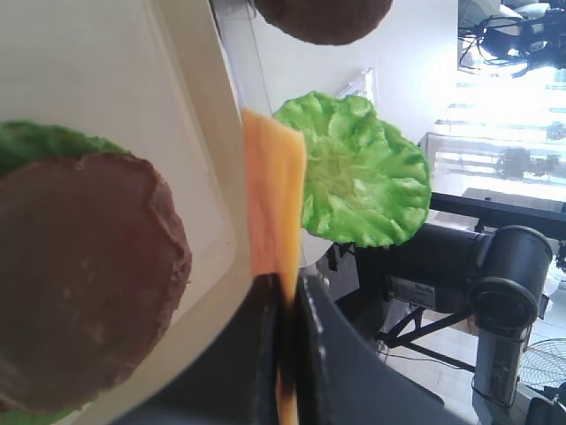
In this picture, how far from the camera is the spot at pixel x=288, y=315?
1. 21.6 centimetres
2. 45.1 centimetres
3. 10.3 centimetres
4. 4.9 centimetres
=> 3
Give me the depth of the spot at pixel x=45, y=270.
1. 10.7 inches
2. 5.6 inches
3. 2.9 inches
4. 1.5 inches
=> 2
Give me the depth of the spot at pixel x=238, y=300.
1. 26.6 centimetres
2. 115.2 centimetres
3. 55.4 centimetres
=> 1
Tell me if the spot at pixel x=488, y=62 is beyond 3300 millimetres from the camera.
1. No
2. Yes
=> 1
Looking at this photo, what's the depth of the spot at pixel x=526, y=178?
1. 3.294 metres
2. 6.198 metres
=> 1
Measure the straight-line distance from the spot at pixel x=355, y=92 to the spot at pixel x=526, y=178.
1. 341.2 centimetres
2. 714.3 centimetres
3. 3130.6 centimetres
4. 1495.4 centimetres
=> 1
